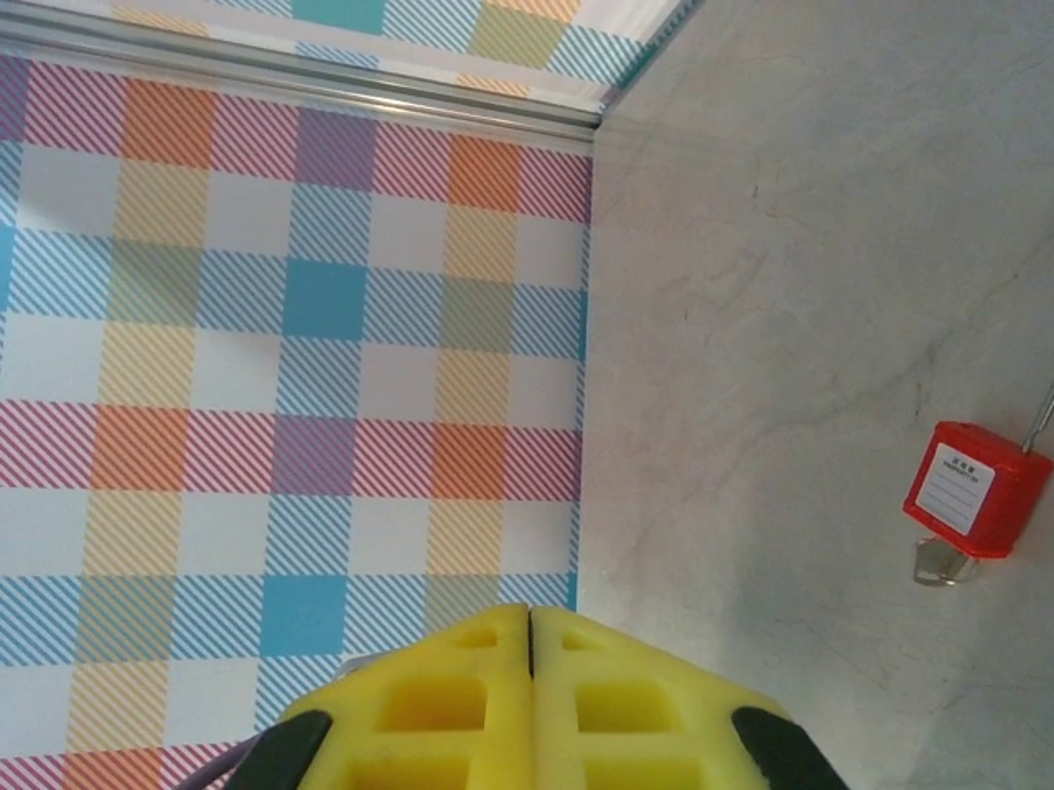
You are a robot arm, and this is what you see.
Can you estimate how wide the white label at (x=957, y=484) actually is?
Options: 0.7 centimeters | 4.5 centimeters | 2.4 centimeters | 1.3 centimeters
2.4 centimeters
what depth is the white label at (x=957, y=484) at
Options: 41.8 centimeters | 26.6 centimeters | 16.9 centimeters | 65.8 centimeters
26.6 centimeters
